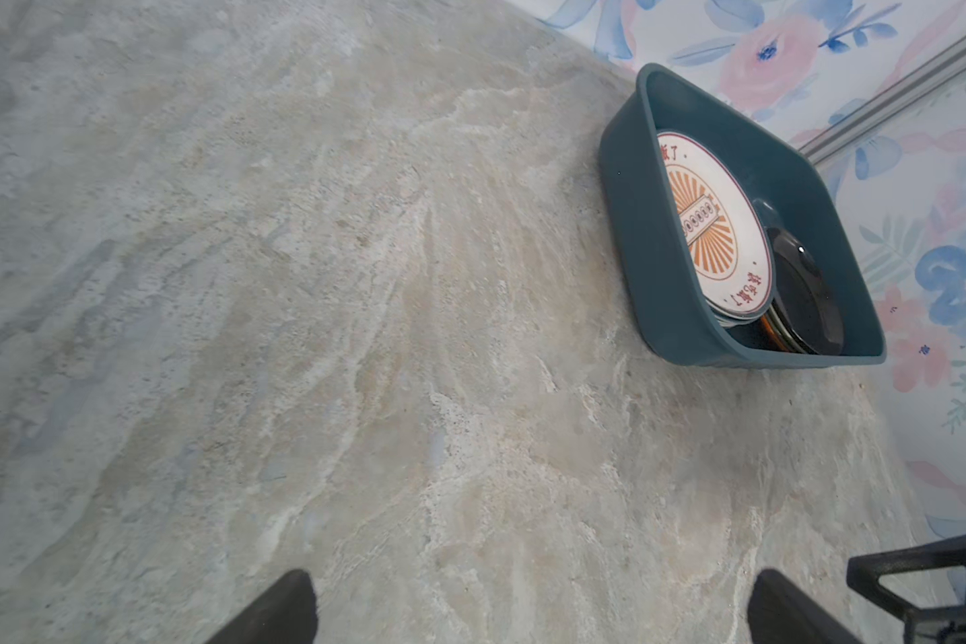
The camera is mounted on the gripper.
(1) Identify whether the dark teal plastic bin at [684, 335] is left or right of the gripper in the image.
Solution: right
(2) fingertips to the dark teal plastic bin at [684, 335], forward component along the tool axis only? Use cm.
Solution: 22.8
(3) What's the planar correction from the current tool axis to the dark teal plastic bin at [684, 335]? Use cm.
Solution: right: 10.6, down: 6.2
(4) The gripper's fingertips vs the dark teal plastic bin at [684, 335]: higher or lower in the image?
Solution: lower
